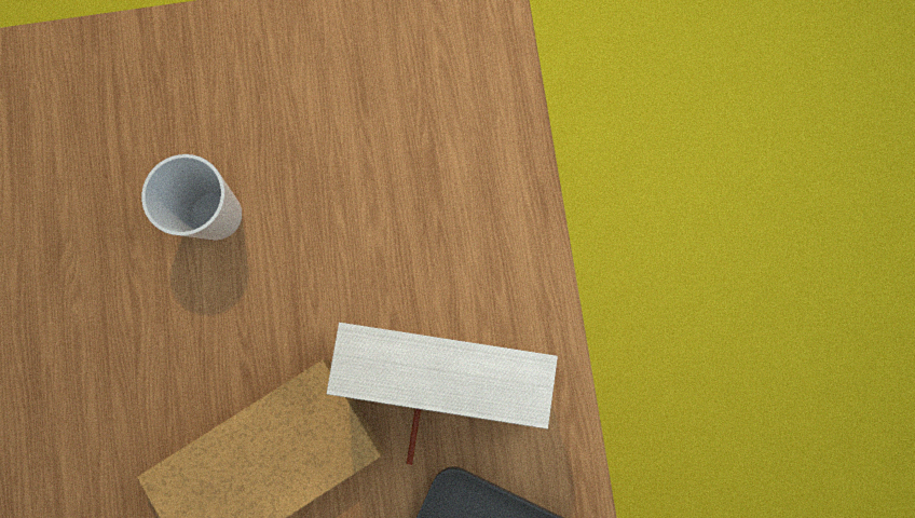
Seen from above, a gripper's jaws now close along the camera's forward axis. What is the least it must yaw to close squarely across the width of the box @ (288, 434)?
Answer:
32°
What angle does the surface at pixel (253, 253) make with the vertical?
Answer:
90°
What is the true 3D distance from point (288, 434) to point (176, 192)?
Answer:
25.8 centimetres
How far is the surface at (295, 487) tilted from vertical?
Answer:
90°
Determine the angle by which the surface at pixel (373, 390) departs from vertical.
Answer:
90°
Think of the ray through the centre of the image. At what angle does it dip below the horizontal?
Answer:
82°
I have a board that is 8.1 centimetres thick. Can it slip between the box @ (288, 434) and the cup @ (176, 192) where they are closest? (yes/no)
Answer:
Yes
